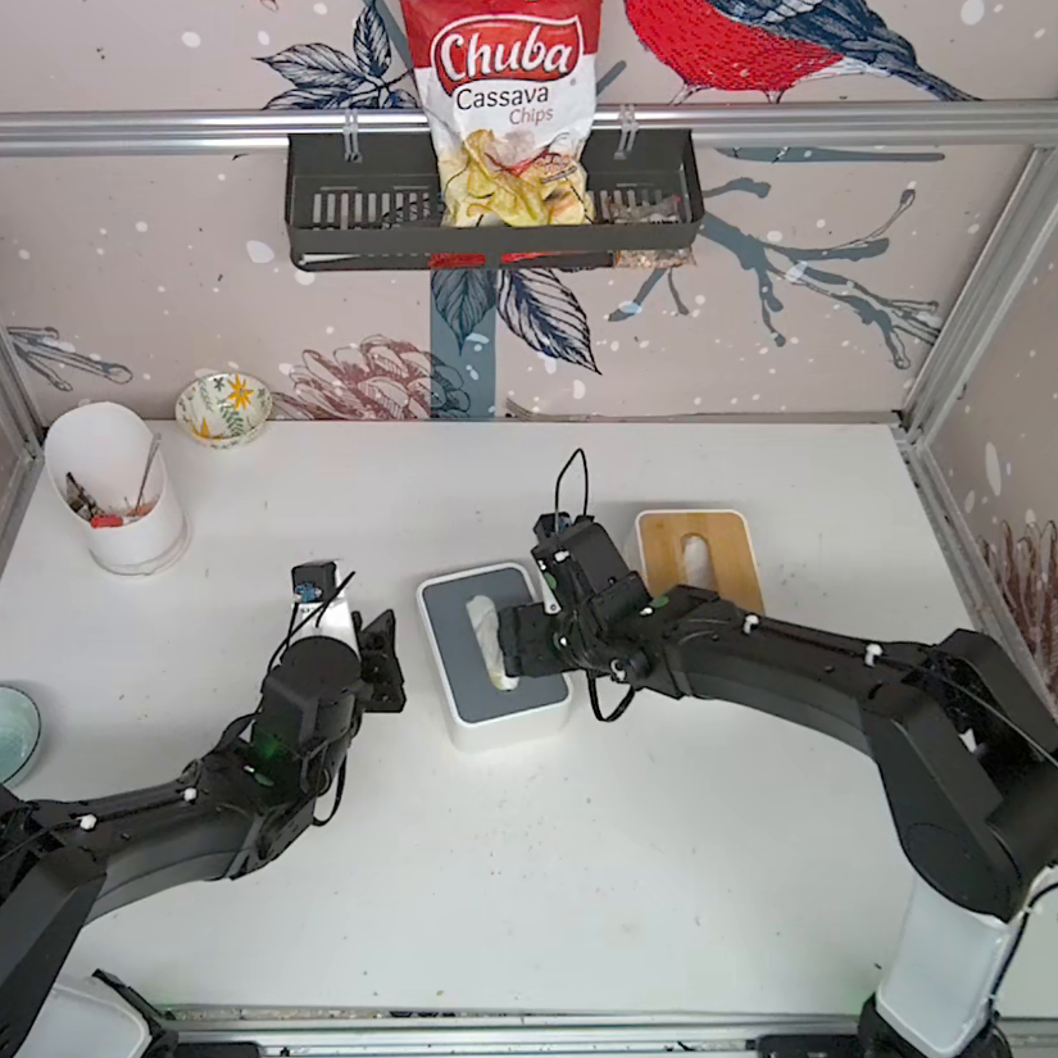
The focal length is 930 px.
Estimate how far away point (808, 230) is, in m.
1.098
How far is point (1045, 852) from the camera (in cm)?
49.0
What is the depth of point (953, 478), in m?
1.215
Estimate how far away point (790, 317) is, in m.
1.182
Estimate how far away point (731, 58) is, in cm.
93.4
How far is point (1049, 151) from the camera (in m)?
0.959
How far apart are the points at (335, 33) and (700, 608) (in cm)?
64.5
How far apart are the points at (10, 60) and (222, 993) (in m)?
0.891
